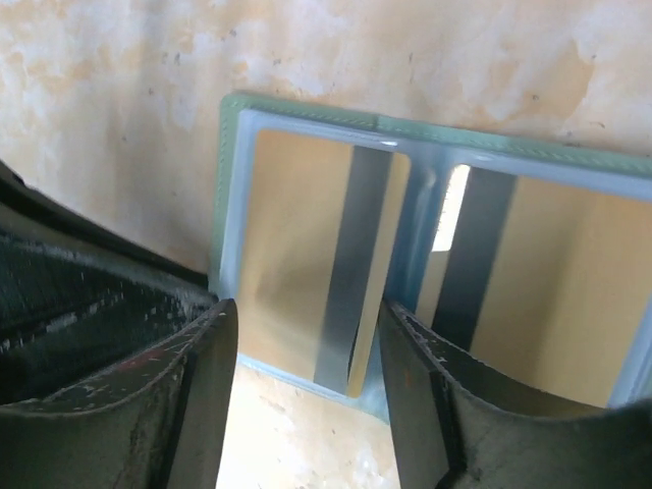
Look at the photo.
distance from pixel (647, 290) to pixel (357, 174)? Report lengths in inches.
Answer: 3.5 in
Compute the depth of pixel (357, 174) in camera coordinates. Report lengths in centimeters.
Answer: 14.5 cm
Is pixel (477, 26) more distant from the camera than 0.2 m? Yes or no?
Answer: no
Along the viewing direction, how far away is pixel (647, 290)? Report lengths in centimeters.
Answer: 11.9 cm
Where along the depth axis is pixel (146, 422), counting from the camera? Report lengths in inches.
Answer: 2.7 in
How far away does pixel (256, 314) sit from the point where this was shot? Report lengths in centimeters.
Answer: 16.9 cm
